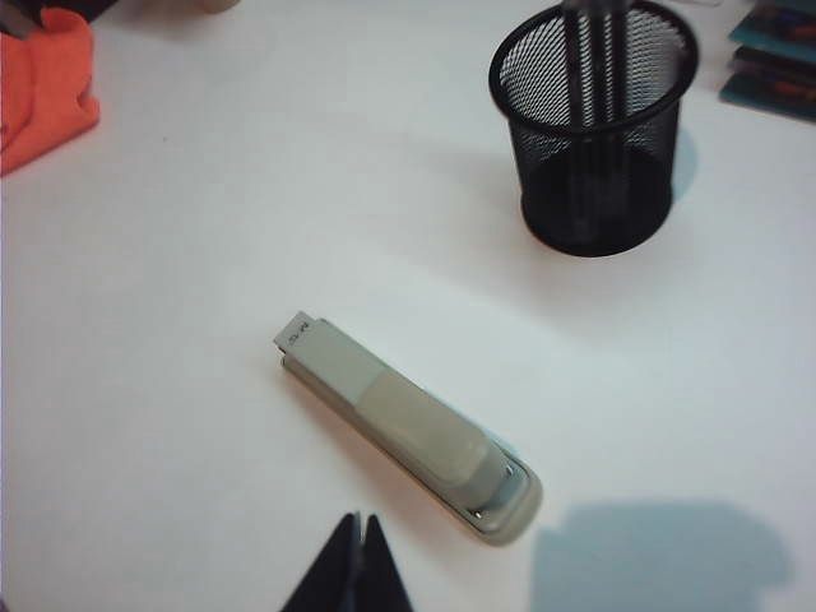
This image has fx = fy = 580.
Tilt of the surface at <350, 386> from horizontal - 13 degrees
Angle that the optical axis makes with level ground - 55 degrees
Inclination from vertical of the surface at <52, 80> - 82 degrees
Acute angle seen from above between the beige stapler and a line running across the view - 41 degrees
